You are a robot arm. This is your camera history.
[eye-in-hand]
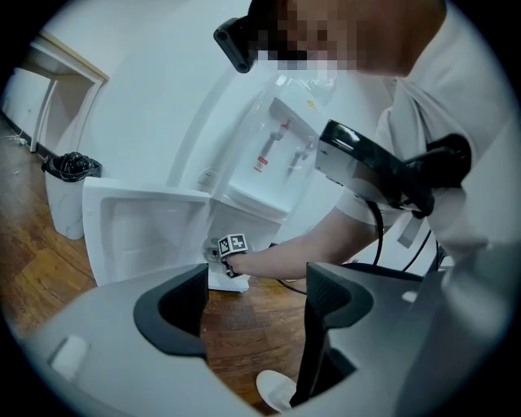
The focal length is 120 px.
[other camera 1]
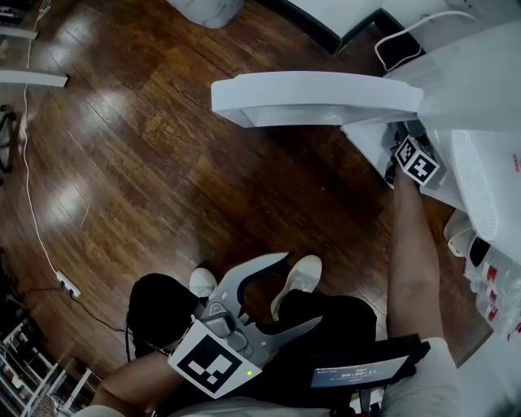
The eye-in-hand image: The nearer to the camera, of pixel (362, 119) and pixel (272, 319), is pixel (272, 319).
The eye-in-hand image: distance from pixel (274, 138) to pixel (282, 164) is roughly 8.9 centimeters
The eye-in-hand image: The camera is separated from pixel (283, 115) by 31.5 centimeters.
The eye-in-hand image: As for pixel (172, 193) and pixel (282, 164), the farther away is pixel (282, 164).
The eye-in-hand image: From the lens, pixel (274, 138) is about 34.6 centimeters away.
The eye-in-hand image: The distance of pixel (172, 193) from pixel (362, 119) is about 180.8 centimeters.
